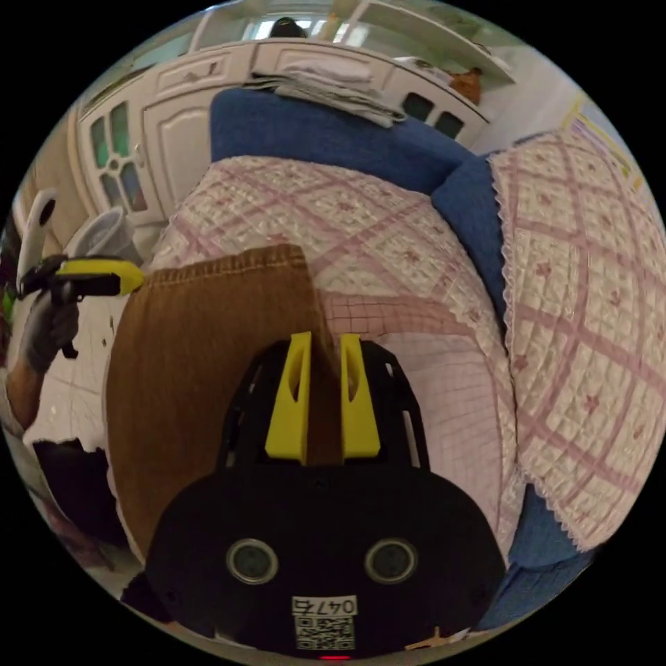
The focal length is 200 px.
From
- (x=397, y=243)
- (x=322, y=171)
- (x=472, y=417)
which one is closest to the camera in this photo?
(x=472, y=417)

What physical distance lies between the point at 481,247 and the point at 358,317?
369mm

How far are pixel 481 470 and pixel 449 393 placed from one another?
14.4 centimetres

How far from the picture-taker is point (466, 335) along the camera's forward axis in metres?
0.282

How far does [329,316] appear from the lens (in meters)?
0.231

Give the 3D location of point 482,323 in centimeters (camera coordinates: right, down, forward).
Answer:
(29.6, -2.9, 31.6)

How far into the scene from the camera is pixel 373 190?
40.8cm

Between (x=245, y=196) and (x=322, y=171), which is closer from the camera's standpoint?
(x=245, y=196)

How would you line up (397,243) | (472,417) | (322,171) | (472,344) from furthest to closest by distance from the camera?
(322,171), (397,243), (472,344), (472,417)

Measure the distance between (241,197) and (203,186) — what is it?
0.425 ft

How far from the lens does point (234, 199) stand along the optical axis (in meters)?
0.292

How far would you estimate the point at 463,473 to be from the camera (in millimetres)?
194

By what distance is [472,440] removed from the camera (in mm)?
215

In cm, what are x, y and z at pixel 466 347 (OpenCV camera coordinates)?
(21.7, 1.4, 27.0)

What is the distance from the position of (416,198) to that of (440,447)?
61.9cm

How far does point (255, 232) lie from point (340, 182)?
0.921ft

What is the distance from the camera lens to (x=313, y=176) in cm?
37.5

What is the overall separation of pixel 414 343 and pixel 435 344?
38mm

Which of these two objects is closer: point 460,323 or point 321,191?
point 460,323

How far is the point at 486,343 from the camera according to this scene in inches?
11.76

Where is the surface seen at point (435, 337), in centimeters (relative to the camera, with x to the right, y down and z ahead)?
(14.8, -0.2, 25.4)

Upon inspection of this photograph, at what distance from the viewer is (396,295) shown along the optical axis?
0.278 metres

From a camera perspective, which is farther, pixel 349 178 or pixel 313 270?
pixel 349 178
